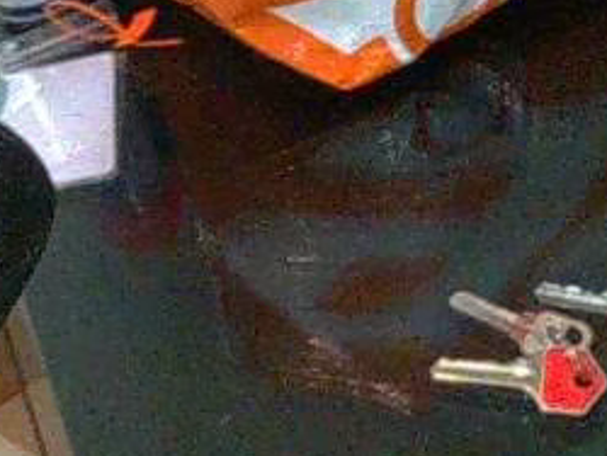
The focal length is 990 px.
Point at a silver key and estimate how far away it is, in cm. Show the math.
Pixel: (537, 331)
Edges: (468, 316), (590, 346)
Size in the image = √((590 - 468)² + (346 - 316)²) = 126 px
Physical size ≈ 3.8 cm
Distance = focal length · physical size / size in the image = 990 · 3.8 / 126 = 29.9 cm
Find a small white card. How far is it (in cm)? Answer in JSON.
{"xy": [57, 107], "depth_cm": 43.2}
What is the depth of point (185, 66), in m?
0.437
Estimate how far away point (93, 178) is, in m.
0.400
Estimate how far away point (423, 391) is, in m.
0.304
